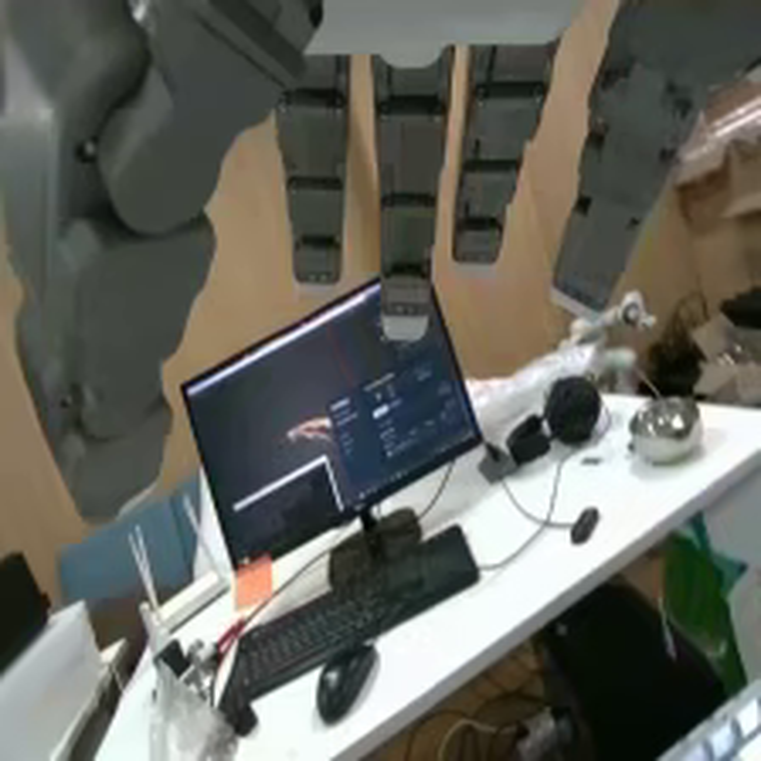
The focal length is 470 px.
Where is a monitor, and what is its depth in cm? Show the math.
Position in the image: (307, 429)
Edges: (212, 481), (453, 350)
Apparent size = √((453 - 212)² + (481 - 350)²) = 274 px
Actual size ≈ 53.8 cm
Depth = focal length · actual size / apparent size = 470 · 53.8 / 274 = 92.3 cm
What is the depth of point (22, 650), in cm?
92.5
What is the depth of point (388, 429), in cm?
96.5
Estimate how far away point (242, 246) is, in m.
2.57
